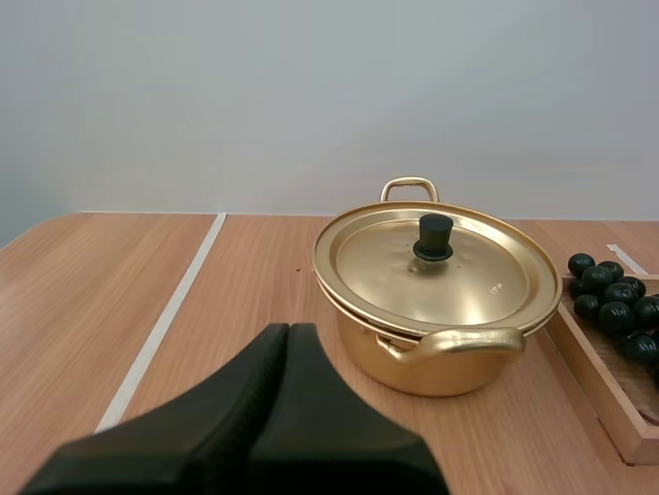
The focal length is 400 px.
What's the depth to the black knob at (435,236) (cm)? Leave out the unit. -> 26.8
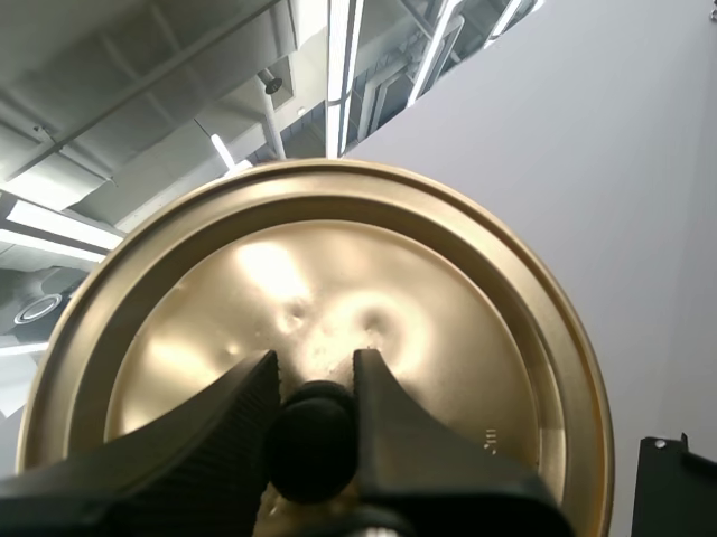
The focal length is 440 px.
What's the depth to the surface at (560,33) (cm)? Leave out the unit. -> 53.3
